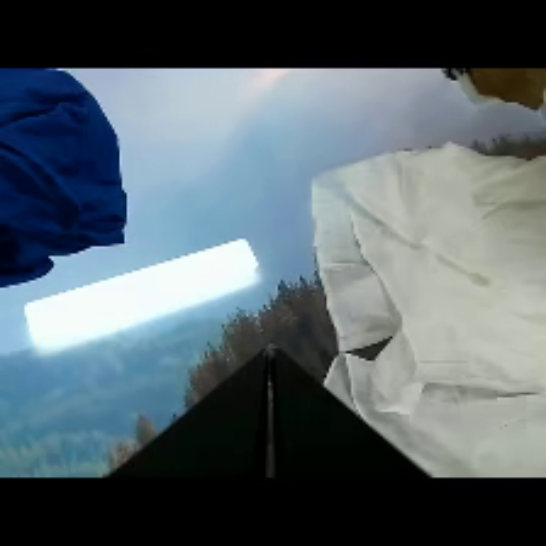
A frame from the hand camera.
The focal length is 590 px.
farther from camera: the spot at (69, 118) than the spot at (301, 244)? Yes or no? No.
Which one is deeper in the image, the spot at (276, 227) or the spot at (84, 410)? The spot at (276, 227).
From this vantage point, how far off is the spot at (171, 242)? Approximately 0.624 m.
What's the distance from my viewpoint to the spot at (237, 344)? Approximately 0.590 m.
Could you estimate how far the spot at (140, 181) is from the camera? Approximately 0.643 m.
